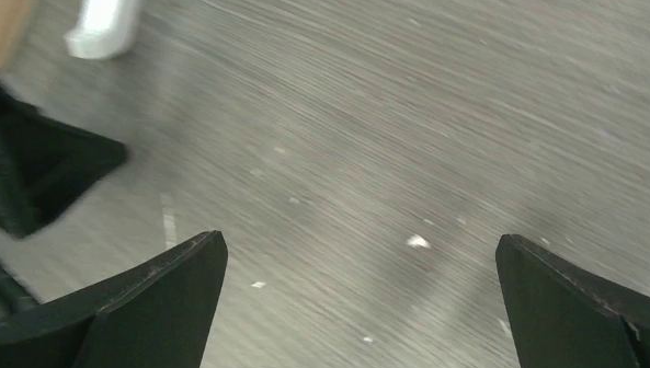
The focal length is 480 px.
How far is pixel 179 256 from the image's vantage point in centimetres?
12.3

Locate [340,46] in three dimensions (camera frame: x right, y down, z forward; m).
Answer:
(0.010, -0.087, 0.300)

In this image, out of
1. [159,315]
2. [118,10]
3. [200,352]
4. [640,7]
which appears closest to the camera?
[159,315]

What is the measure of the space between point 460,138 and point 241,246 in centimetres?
15.4

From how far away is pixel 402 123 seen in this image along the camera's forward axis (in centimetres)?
27.7

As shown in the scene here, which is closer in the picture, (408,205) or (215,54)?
(408,205)

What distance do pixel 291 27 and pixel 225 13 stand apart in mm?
56

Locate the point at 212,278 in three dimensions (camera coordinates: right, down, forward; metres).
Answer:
(-0.033, 0.028, 0.144)

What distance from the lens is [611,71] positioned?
23.3cm

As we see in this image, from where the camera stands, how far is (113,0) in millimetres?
361

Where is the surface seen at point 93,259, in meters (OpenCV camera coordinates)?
(-0.169, 0.055, 0.363)

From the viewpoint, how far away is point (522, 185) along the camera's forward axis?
0.245 metres

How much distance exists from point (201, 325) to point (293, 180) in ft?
0.572

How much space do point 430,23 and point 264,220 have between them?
0.158 m

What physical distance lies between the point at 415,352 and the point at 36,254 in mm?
305

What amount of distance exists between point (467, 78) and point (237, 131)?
15.4cm

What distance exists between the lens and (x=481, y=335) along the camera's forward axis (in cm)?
24.5

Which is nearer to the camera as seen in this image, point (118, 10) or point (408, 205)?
point (408, 205)

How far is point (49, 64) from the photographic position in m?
0.407

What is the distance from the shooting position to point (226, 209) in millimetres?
320

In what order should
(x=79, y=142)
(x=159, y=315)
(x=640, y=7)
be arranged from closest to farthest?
(x=159, y=315) → (x=640, y=7) → (x=79, y=142)

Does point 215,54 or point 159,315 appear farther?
point 215,54

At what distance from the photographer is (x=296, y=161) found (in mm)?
303
